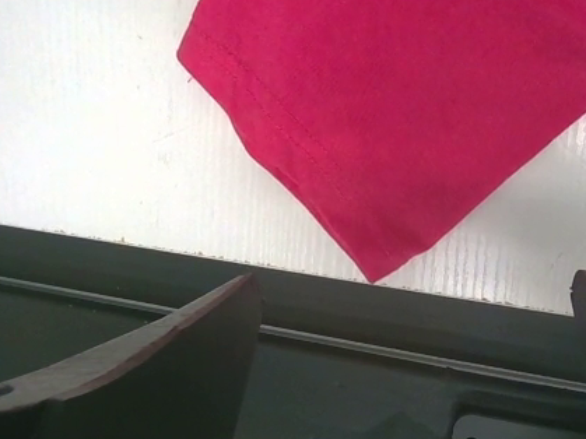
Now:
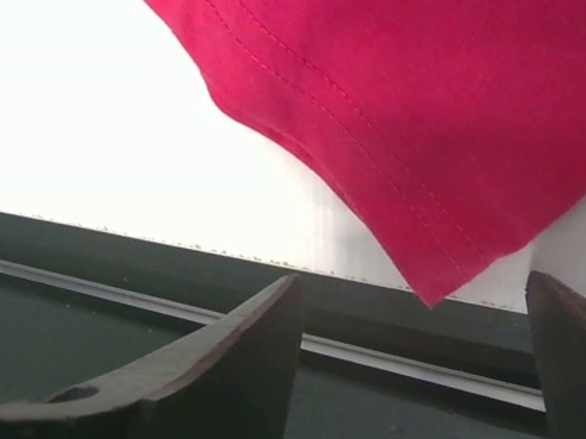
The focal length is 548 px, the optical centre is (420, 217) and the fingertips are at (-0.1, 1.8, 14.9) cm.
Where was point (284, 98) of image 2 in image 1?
[290, 151]
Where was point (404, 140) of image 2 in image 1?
[360, 181]
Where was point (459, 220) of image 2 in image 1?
[392, 229]
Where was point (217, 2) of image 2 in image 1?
[255, 92]
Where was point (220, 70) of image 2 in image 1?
[249, 135]
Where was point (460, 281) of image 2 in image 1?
[392, 269]
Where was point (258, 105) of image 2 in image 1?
[272, 154]
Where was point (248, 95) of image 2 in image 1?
[268, 148]
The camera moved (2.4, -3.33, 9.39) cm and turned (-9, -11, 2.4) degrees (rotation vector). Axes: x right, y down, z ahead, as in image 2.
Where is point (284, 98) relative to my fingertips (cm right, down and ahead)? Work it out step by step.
Same point in image 1: (290, 151)
Lens distortion: small
With the camera's turn undone = (290, 151) rotated by (9, 11, -2.4) degrees = (391, 67)
Disparity in x = 391 - 284 = 107 px
Pixels from centre = 391 - 420 = -29 px
Depth = (focal length × move right - pixels from centre × move ahead) / disparity = (548 × 2.4 - (-29) × 9.39) / 107 = (1315.2 - (-272.31)) / 107 = 1587.51 / 107 = 14.8 cm
Right of the camera = (x - centre x) × depth / focal length = (284 - 420) × 14.8 / 548 = -3.7 cm
Down from the camera = (y - centre y) × depth / focal length = (98 - 217) × 14.8 / 548 = -3.2 cm
From the fingertips = (right, down, depth) - fingertips = (-3.7, -3.2, 14.8) - (-0.1, 1.8, 14.9) = (-3.6, -5.0, -0.1) cm
Is that point where the fingertips would close? no
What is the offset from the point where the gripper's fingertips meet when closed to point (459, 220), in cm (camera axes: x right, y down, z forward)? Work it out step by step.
Same point in image 1: (392, 229)
Lens distortion: small
With the camera's turn undone = (392, 229) rotated by (9, 11, -2.4) degrees = (497, 141)
Disparity in y = 141 - 220 = -79 px
Pixels from centre = 141 - 217 = -76 px
Depth = (focal length × move down - pixels from centre × move ahead) / disparity = (548 × (-3.33) - (-76) × 9.39) / (-79) = (-1824.84 - (-713.64)) / (-79) = -1111.2 / (-79) = 14.1 cm
Right of the camera = (x - centre x) × depth / focal length = (459 - 420) × 14.1 / 548 = 1.0 cm
Down from the camera = (y - centre y) × depth / focal length = (220 - 217) × 14.1 / 548 = 0.1 cm
From the fingertips = (right, down, depth) - fingertips = (1.0, 0.1, 14.1) - (-0.1, 1.8, 14.9) = (1.1, -1.7, -0.8) cm
Is that point where the fingertips would close? maybe
